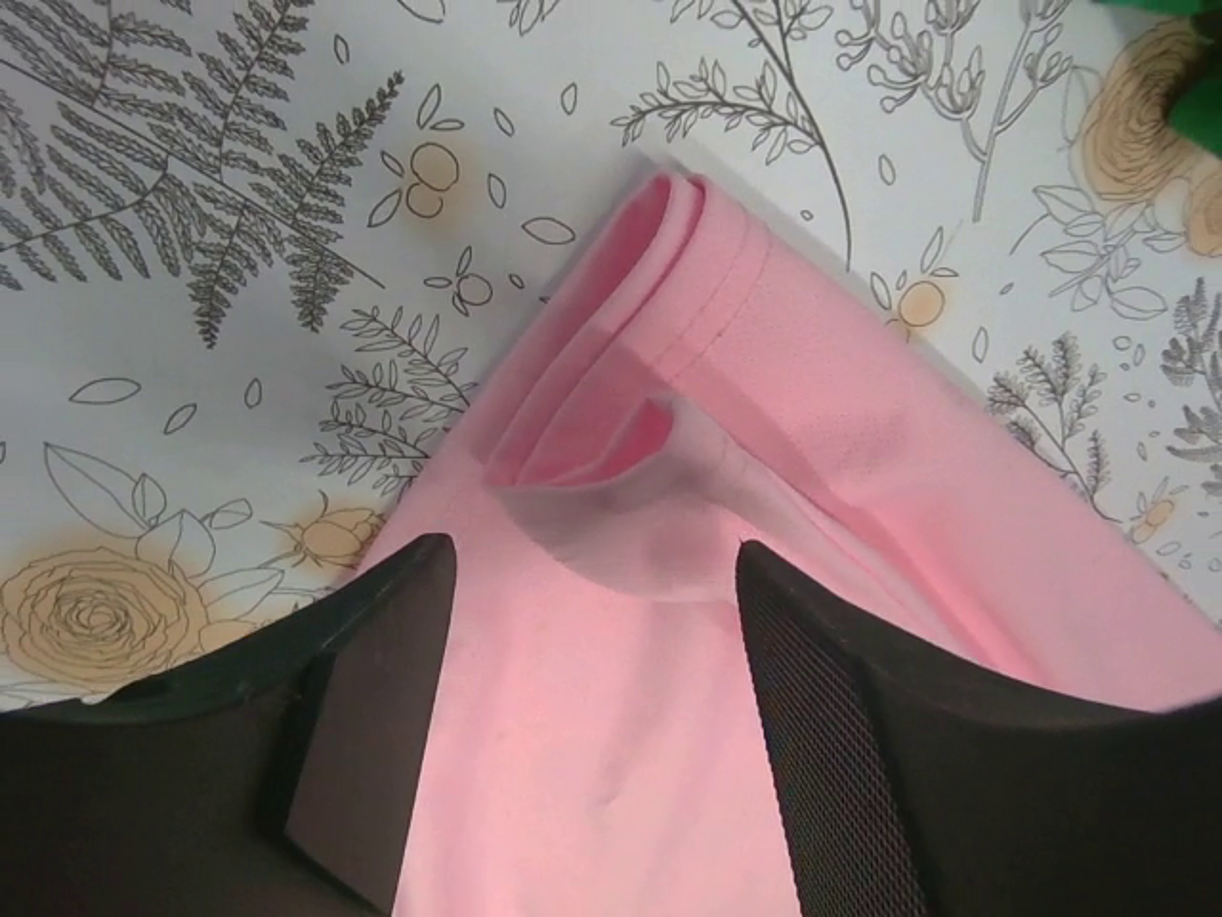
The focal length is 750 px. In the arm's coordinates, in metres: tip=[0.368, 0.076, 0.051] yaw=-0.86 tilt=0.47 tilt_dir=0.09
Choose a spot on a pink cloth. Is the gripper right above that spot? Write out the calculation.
Pink cloth: pixel (701, 400)
Where the gripper would land: (565, 507)
Gap right in the image ≈ 0.033 m
Gap up in the image ≈ 0.019 m
Image right, in the arm's axes = (cos(yaw), sin(yaw)) = (cos(-0.86), sin(-0.86)) = (0.652, -0.758)
Image up, in the arm's axes = (-sin(yaw), cos(yaw)) = (0.758, 0.652)
Move = gap right · image right + gap up · image up = 0.033 · (0.652, -0.758) + 0.019 · (0.758, 0.652) = (0.036, -0.013) m
Target = tip + move = (0.368, 0.076) + (0.036, -0.013) = (0.404, 0.063) m
Distance to move = √(0.036² + (-0.013)²) = 0.038 m
Lined up (within 0.02 m)? 0.038 ≥ 0.02, so no
